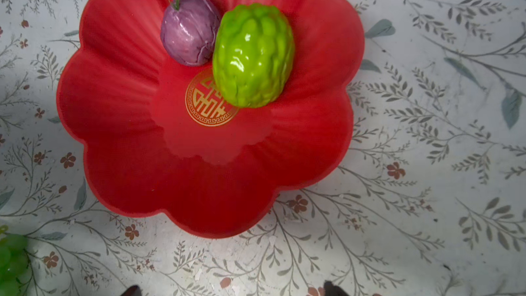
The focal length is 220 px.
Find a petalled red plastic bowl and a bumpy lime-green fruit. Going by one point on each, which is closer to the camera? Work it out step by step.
Petalled red plastic bowl: at (177, 166), depth ≈ 21.6 cm
Bumpy lime-green fruit: at (254, 53), depth ≈ 15.8 cm
Comparison: 15.8 < 21.6
Closer to the camera: bumpy lime-green fruit
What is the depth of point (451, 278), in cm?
18.0
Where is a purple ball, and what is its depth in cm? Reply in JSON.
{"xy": [190, 24], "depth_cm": 18.8}
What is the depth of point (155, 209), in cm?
16.7
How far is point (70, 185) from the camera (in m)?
0.233
